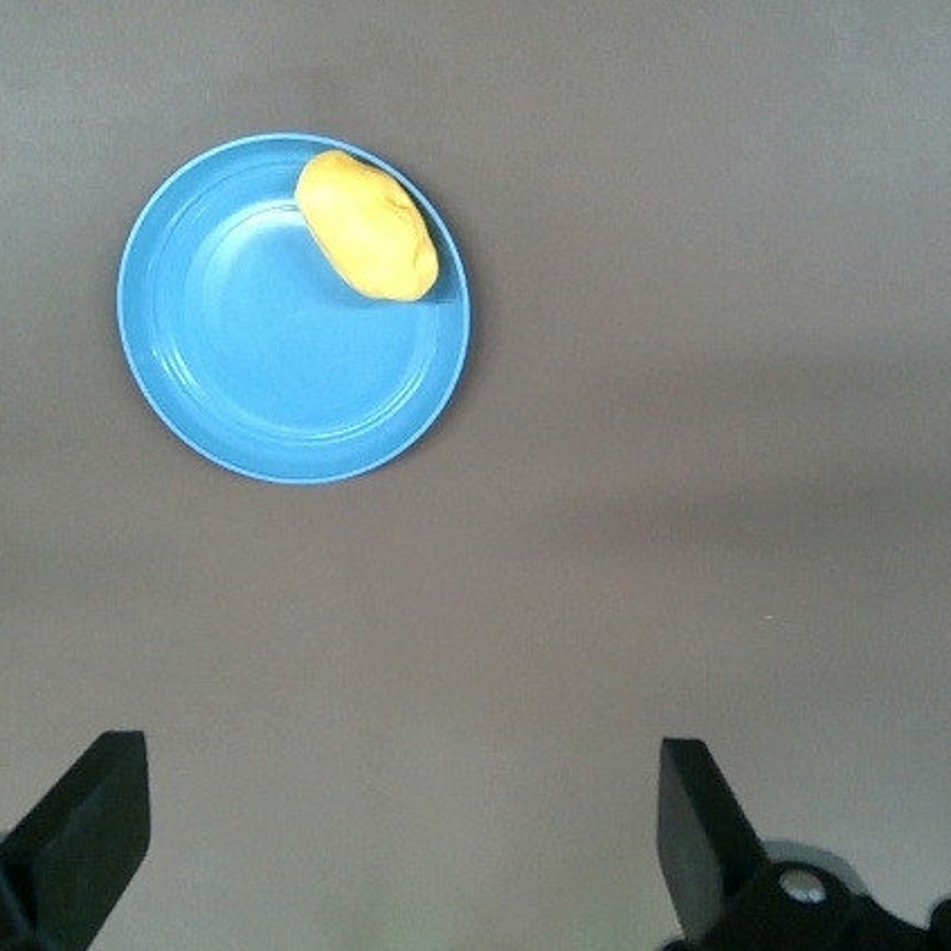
In the end effector frame, what up/down move lines me up with the plate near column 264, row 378? (in centimetres) A rough figure will do. 5 up
Looking at the image, is the plate situated on the gripper's left or right? left
fingertips to the plate, forward component along the gripper's axis only? (in centimetres) A rough figure will do. 36
